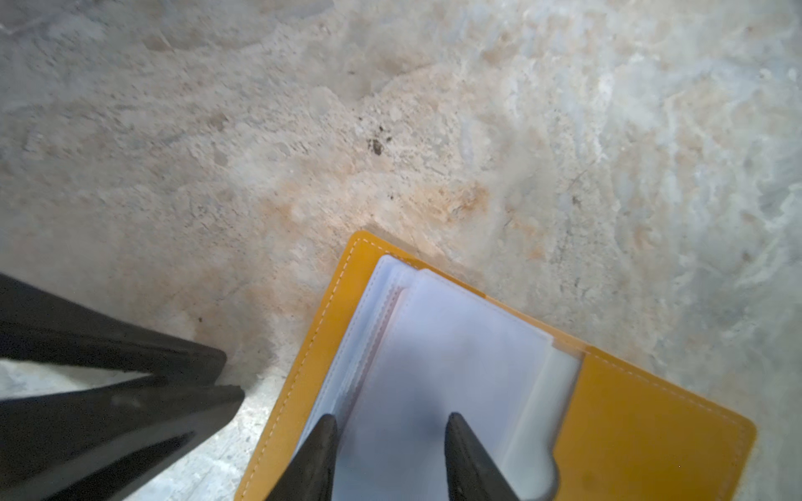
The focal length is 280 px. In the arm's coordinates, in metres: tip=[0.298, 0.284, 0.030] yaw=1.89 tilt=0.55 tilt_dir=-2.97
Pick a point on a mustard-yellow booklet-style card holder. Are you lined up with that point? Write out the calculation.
Mustard-yellow booklet-style card holder: pixel (647, 442)
Where the gripper would land: (380, 416)
Gap right in the picture ≈ 0.117 m
Gap up in the picture ≈ -0.018 m
Picture right, in the arm's axes = (cos(yaw), sin(yaw)) = (cos(1.89), sin(1.89)) = (-0.314, 0.949)
Picture up, in the arm's axes = (-sin(yaw), cos(yaw)) = (-0.949, -0.314)
Move = gap right × picture right + gap up × picture up = 0.117 × (-0.314, 0.949) + (-0.018) × (-0.949, -0.314) = (-0.020, 0.117) m
Target = tip + move = (0.298, 0.284) + (-0.020, 0.117) = (0.278, 0.401) m
Length of the move = √((-0.020)² + 0.117²) = 0.119 m
Lined up (within 0.02 m)? 0.119 ≥ 0.02, so no
